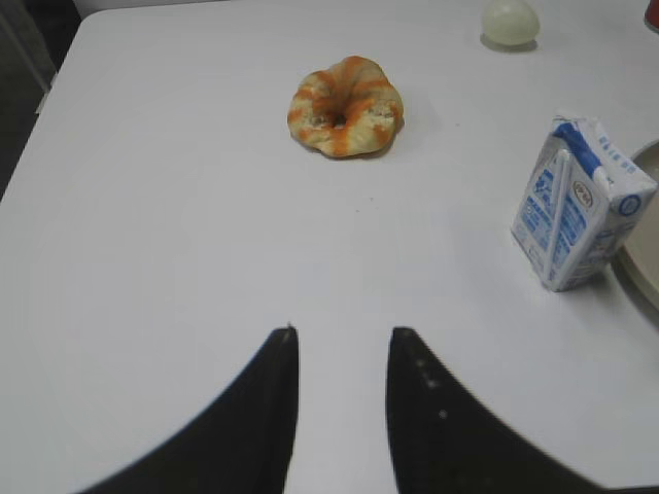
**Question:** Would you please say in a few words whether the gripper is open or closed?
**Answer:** It is open.

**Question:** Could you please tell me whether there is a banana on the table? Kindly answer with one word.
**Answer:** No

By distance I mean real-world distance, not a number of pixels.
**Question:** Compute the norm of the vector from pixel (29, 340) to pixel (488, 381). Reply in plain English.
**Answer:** approx 0.301 meters

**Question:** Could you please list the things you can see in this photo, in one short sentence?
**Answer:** There is a ring-shaped pastry, a blue and white carton, a pale rounded object, part of a round light-coloured item, a bit of something red, and two dark gripper fingers on a white table.

